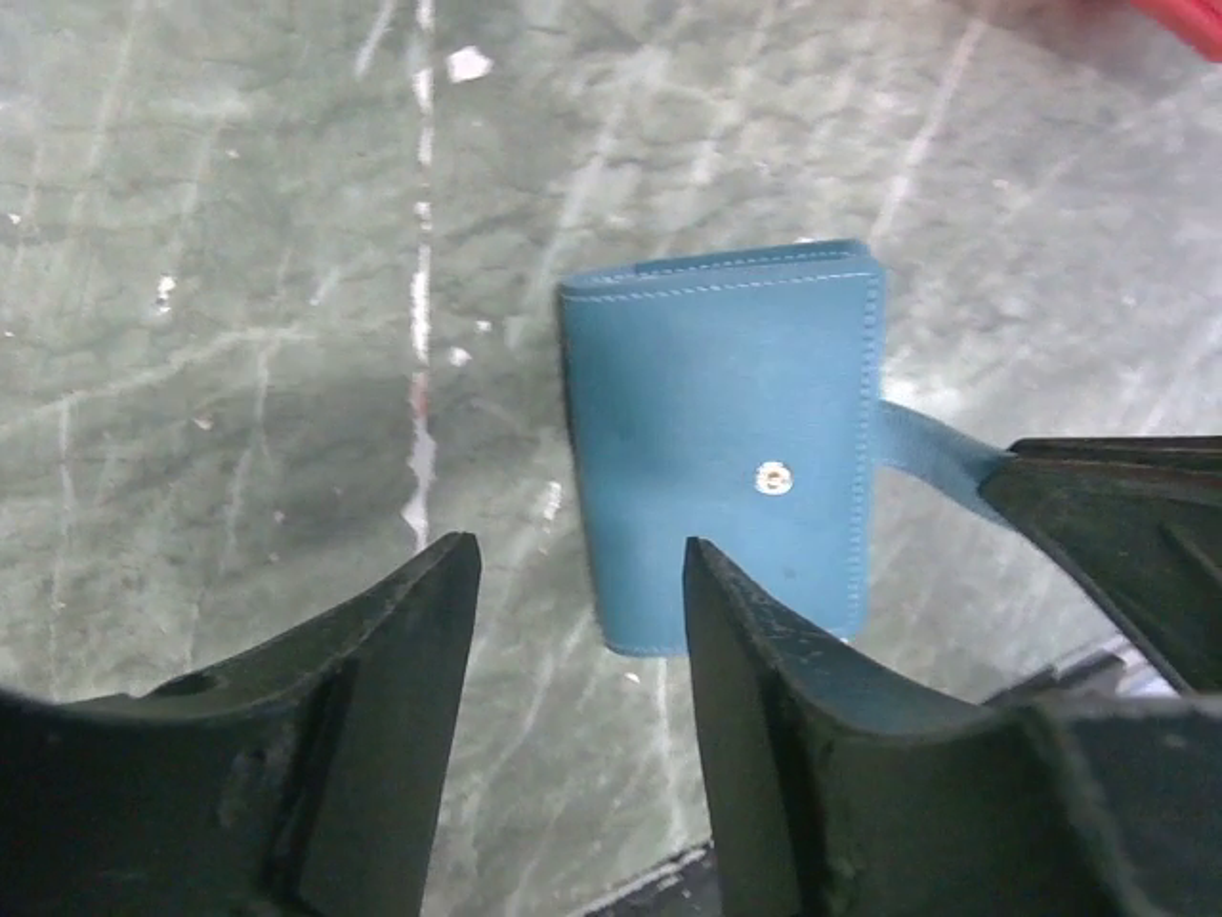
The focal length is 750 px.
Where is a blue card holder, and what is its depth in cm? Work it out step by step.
Pixel: (732, 425)
Edge pixels: (576, 468), (948, 426)
Size in the image = √((948 - 576)² + (468 - 426)²) = 374 px
Real size ≈ 9.4 cm
Depth = focal length · real size / size in the image = 750 · 9.4 / 374 = 18.9 cm
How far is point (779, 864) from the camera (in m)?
0.076
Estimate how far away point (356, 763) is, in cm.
8.5
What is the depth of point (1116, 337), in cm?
35.0
